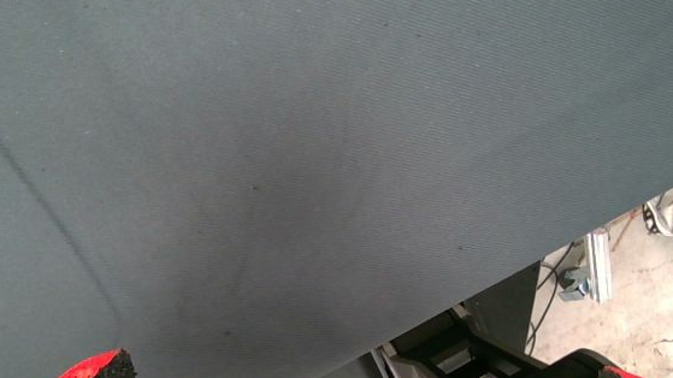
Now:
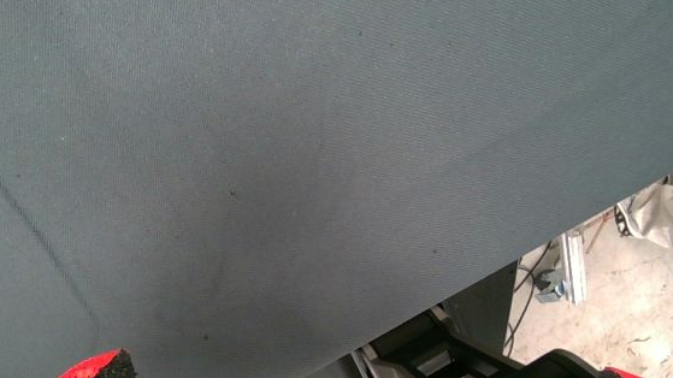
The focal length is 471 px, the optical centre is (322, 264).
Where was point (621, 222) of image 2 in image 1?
[650, 219]
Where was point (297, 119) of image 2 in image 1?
[321, 113]
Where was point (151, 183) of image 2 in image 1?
[173, 177]
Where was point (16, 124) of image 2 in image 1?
[41, 118]
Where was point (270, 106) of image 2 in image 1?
[293, 99]
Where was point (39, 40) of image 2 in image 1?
[64, 33]
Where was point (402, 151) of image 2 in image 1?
[428, 145]
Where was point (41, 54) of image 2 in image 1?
[66, 48]
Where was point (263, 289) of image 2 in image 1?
[284, 285]
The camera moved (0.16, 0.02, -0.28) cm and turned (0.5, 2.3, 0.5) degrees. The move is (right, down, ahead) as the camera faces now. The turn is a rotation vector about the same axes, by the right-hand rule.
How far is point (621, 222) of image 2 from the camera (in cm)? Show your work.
Same point in image 1: (650, 219)
Lens distortion: small
Without the rotation = (650, 219) rotated by (-0.5, -2.3, -0.5) degrees = (622, 222)
Disparity in x = 622 - 621 = 1 px, too small to triangulate
Depth by eye ≈ 137.2 cm
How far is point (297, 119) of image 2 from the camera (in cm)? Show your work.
Same point in image 1: (321, 113)
Lens distortion: small
Without the rotation = (321, 113) rotated by (-0.5, -2.3, -0.5) degrees = (301, 117)
Disparity in x = 301 - 297 = 4 px, too small to triangulate
Depth by eye ≈ 17.9 cm
